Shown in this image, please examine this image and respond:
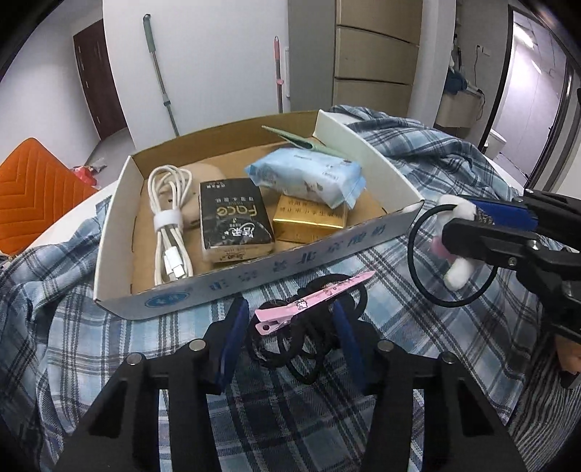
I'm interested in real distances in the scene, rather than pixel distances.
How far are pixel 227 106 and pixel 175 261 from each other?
1236 millimetres

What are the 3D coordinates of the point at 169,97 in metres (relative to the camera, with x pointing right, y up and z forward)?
(-0.632, 0.767, 0.845)

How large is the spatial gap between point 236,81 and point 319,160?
47.17 inches

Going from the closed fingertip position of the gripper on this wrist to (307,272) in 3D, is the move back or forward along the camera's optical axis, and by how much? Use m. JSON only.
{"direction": "forward", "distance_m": 0.027}

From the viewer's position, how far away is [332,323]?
117 mm

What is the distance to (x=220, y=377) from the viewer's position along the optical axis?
0.065 m

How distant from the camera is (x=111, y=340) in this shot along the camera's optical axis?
11.8cm

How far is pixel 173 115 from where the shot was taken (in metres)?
0.933

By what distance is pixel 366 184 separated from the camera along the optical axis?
208mm

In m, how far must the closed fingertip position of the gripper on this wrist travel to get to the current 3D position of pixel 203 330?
0.060

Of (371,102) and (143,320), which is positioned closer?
(143,320)

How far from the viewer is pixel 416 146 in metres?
0.234

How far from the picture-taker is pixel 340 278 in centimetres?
14.6

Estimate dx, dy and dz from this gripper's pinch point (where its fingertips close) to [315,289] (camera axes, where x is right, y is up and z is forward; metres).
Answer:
(0.016, 0.007, 0.006)

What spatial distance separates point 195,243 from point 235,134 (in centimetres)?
14.3

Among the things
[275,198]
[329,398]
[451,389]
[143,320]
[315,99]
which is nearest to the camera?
[451,389]

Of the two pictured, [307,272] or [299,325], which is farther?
[307,272]

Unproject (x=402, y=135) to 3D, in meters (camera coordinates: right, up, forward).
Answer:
(0.145, 0.142, 0.238)

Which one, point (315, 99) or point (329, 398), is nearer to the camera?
point (329, 398)

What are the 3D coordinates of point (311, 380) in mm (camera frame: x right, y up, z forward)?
(12, -77, 110)

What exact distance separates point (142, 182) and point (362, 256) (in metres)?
0.250

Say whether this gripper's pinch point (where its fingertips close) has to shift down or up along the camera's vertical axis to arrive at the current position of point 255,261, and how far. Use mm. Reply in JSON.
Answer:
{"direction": "up", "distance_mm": 26}

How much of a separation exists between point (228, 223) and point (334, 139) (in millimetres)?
169

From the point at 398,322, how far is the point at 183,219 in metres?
0.180

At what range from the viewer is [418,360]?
6.6 centimetres

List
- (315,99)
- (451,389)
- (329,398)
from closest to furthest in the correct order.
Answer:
1. (451,389)
2. (329,398)
3. (315,99)

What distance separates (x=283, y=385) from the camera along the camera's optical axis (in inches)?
4.31
